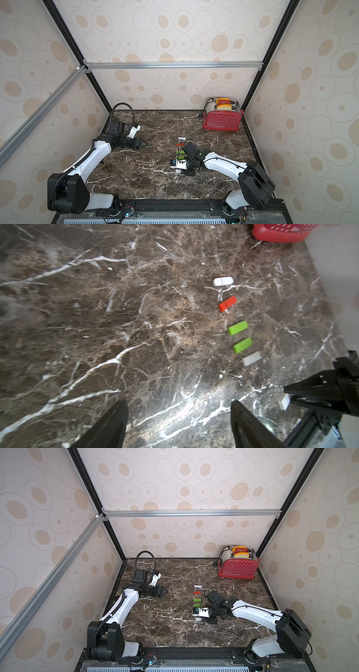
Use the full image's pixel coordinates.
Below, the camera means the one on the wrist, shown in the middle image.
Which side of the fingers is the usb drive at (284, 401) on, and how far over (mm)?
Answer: It comes to 218 mm to the right.
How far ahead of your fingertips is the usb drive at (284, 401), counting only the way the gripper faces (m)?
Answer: 0.110 m more.
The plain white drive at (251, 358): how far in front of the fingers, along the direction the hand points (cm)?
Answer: 19.2 cm in the pointing direction.
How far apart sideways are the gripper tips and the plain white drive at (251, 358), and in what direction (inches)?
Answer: 7.2 in to the right or so.
